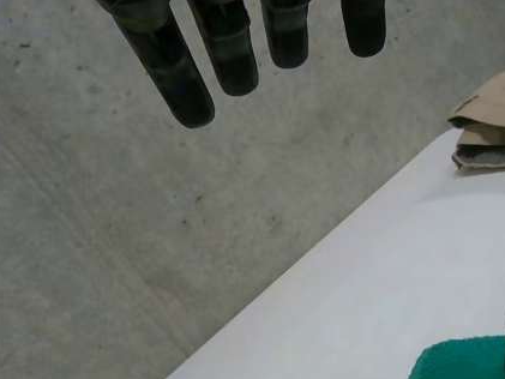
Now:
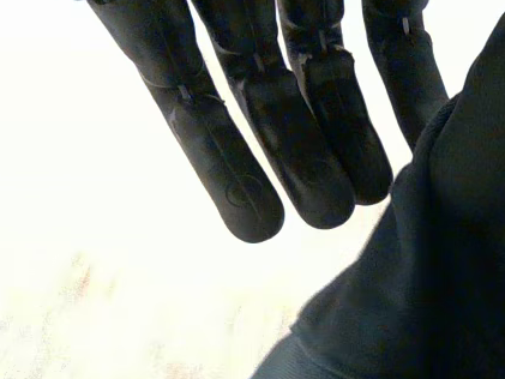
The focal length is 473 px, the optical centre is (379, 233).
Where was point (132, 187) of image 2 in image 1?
out of view
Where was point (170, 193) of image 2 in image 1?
out of view
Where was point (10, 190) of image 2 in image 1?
out of view
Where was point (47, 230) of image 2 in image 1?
out of view
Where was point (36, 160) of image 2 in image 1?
out of view
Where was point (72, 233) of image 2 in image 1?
out of view
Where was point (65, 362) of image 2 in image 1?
out of view
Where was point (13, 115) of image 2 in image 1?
out of view
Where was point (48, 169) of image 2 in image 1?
out of view
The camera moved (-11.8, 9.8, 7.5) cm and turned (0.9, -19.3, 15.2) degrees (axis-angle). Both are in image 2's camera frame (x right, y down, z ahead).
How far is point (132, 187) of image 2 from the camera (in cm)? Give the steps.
In image 1: out of view, so can't triangulate
Depth: about 51.6 cm
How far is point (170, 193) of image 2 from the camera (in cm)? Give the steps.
In image 1: out of view, so can't triangulate
Depth: about 52.7 cm
